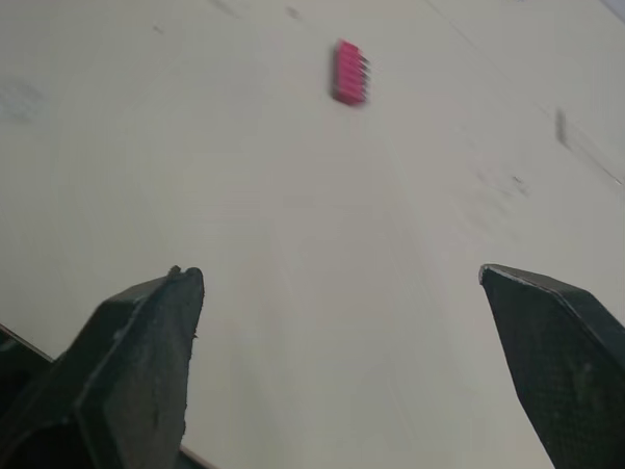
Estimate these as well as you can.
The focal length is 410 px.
Of the spot at pixel column 173, row 398 and the spot at pixel column 34, row 103, the more remote from the camera is the spot at pixel column 34, row 103.
The picture puts the spot at pixel column 138, row 314 at a depth of seven centimetres.
The depth of the spot at pixel column 554, row 445 is seven centimetres.
Between the spot at pixel column 168, row 461 and the spot at pixel column 472, row 202, the nearer to the camera turns out to be the spot at pixel column 168, row 461.
The picture puts the spot at pixel column 570, row 332 at a depth of seven centimetres.
As the crow flies, the spot at pixel column 168, row 461 to the spot at pixel column 472, row 202 is twenty-seven centimetres.
